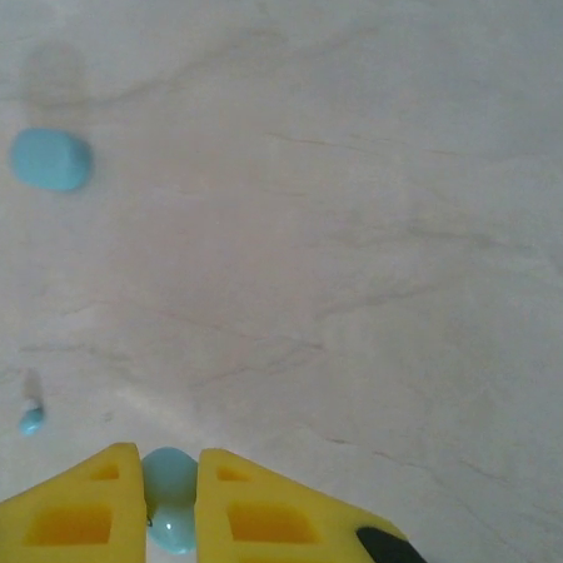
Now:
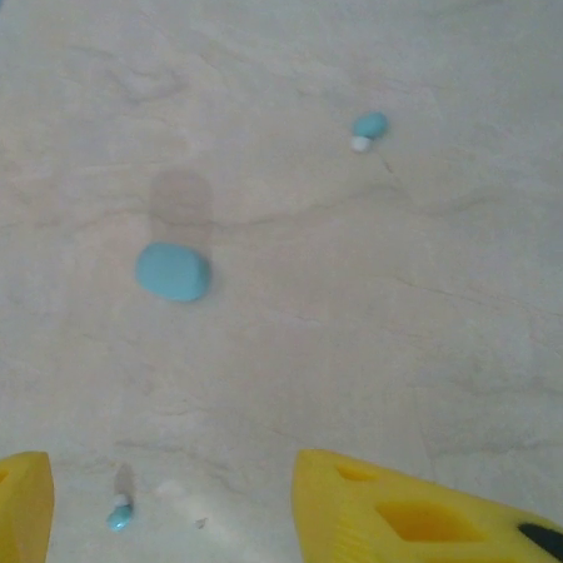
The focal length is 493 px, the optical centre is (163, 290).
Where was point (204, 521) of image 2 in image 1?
[110, 413]
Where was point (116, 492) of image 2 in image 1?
[26, 398]
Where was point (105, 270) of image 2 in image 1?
out of view
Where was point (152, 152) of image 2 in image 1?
[18, 26]
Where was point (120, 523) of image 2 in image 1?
[33, 426]
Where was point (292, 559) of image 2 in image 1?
[194, 438]
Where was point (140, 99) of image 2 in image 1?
out of view
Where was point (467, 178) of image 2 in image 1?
[343, 9]
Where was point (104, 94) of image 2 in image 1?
out of view
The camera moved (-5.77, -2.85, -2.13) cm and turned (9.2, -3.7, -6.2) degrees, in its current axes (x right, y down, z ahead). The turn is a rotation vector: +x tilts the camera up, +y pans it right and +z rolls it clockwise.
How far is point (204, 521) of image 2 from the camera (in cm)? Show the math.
In image 1: (110, 413)
Lens distortion: small
With the camera's turn undone = (110, 413) rotated by (-9.2, 3.7, 6.2) degrees = (122, 495)
Parallax in x = 122 − 204 = -82 px
Pixels from centre = 122 − 163 = -41 px
Depth = (focal length × move right − pixels from centre × move ahead) / parallax = (493 × (-5.77) − (-41) × (-2.13)) / (-82) = (-2844.61 − 87.33) / (-82) = -2931.94 / (-82) = 35.8 cm
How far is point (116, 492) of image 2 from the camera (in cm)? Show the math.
In image 1: (26, 398)
Lens distortion: small
With the camera's turn undone = (26, 398) rotated by (-9.2, 3.7, 6.2) degrees = (39, 467)
Parallax in x = 39 − 116 = -77 px
Pixels from centre = 39 − 163 = -124 px
Depth = (focal length × move right − pixels from centre × move ahead) / parallax = (493 × (-5.77) − (-124) × (-2.13)) / (-77) = (-2844.61 − 264.12) / (-77) = -3108.73 / (-77) = 40.4 cm
